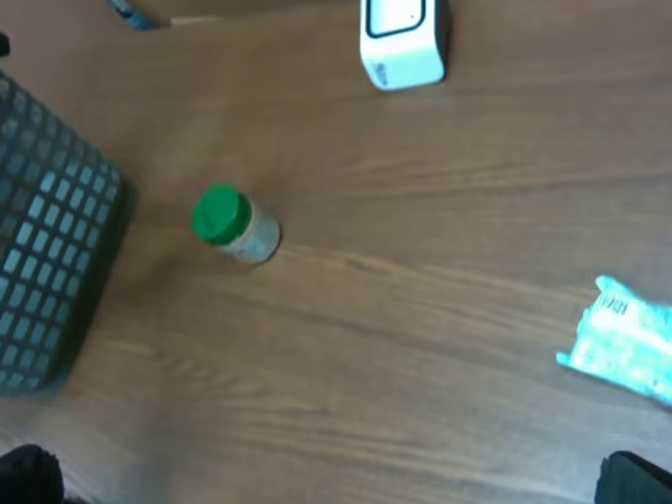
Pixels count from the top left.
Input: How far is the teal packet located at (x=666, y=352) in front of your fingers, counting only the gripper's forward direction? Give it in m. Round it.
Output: around 0.26 metres
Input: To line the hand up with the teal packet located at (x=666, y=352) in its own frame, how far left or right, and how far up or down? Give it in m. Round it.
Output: 0.24 metres right, 0.14 metres down
